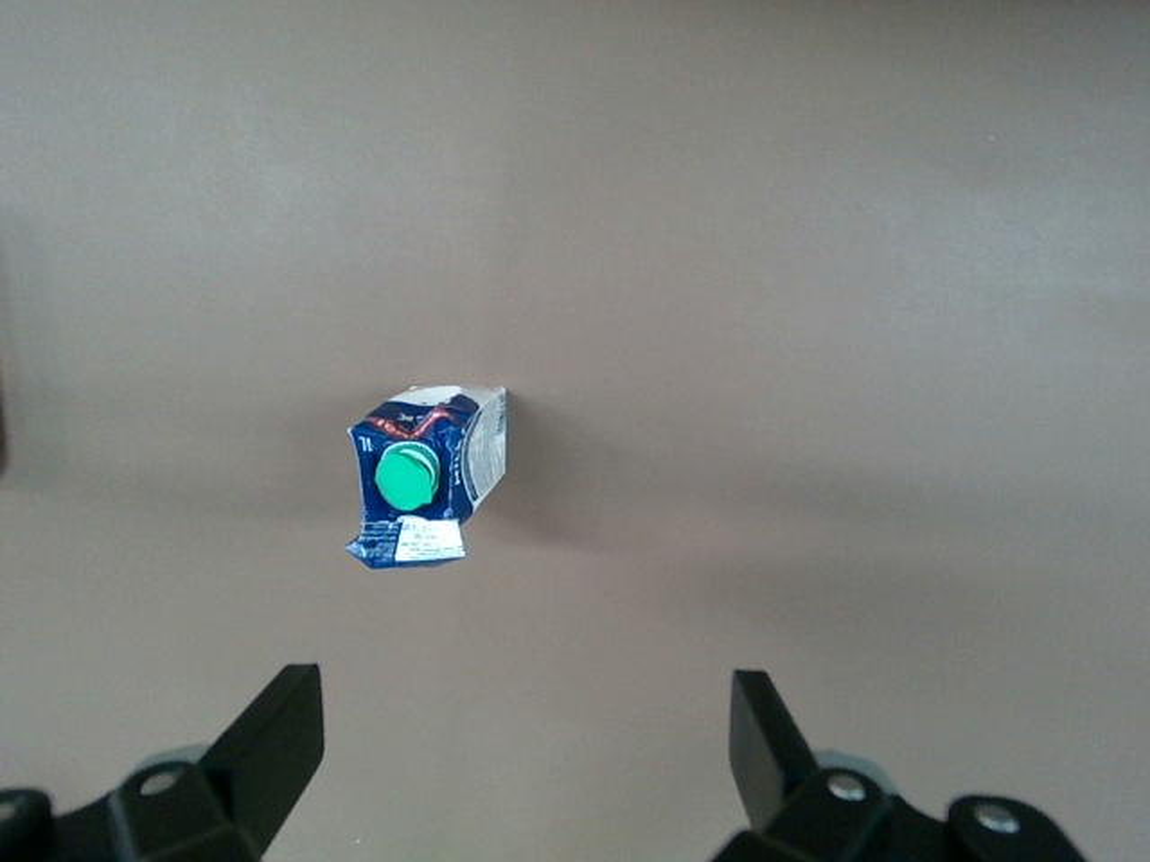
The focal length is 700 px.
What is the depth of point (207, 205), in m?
0.516
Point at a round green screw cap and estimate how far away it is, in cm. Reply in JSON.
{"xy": [408, 478], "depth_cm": 35.2}
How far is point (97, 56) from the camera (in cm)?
49.5
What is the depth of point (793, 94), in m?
0.505
